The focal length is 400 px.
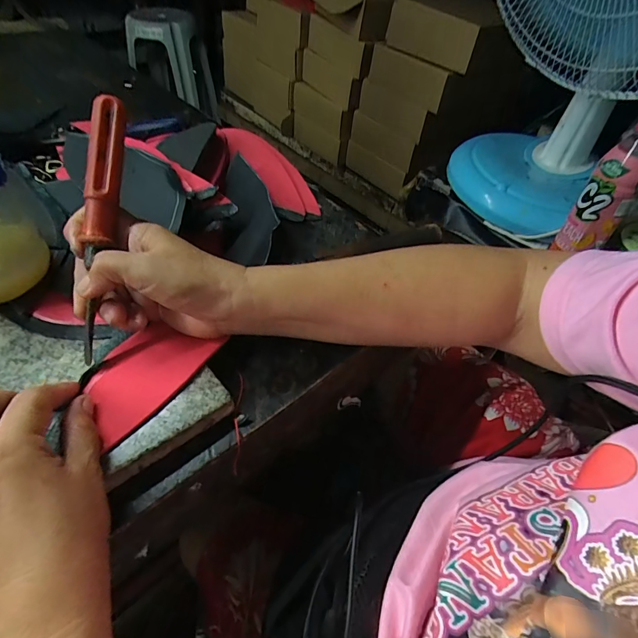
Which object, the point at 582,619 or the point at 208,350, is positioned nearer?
the point at 582,619

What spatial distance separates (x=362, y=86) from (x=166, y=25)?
49.52 inches

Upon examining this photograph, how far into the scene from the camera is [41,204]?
38.7cm

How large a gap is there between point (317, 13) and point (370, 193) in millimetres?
455

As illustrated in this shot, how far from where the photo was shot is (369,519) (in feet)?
1.055

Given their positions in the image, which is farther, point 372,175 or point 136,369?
point 372,175

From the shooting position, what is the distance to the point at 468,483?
33.1 centimetres

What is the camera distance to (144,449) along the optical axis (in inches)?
9.58

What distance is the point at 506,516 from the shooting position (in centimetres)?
27.3

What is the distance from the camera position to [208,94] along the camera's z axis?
1.963 m

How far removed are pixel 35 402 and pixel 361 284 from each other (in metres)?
0.208

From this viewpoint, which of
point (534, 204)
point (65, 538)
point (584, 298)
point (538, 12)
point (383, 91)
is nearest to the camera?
point (65, 538)

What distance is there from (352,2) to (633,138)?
28.64 inches

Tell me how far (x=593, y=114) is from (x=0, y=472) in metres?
0.767

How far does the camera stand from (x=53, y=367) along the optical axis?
0.277 m

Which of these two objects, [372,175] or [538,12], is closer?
[538,12]

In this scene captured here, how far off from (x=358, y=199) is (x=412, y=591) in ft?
3.232

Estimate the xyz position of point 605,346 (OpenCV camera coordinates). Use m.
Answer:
(0.169, 0.016, 0.234)

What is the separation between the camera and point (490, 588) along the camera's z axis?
0.238 meters

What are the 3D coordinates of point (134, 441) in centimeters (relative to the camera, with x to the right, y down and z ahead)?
(-11.4, 7.6, 24.6)

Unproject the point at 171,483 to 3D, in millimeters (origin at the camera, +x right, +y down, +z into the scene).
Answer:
(-93, 104, 251)

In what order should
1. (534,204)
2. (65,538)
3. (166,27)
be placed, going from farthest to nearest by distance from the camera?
(166,27)
(534,204)
(65,538)

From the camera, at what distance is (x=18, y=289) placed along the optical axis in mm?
303
